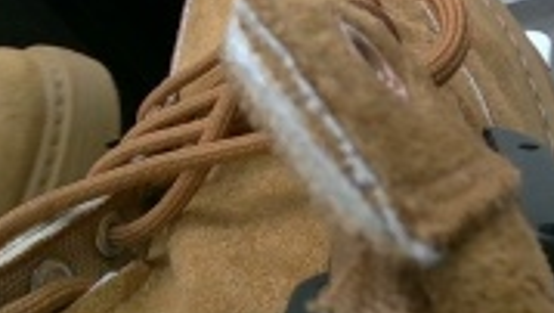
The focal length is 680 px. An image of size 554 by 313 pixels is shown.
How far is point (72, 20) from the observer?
4.956 ft

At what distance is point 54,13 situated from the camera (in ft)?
4.919

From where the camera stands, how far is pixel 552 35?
64.67 inches

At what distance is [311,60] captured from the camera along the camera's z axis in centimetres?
6.9

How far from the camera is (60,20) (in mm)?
1510

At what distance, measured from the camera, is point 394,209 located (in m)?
0.060

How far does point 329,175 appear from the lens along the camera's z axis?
0.211 ft

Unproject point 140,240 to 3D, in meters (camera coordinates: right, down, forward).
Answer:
(-0.033, 0.021, 0.178)

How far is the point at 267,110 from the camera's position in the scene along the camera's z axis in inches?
2.81

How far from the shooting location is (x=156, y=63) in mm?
1619

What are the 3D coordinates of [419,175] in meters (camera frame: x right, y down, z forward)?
(0.013, 0.002, 0.062)

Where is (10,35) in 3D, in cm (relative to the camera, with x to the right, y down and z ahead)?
(-52.4, -24.5, 146.5)

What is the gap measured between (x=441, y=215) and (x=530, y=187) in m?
0.036
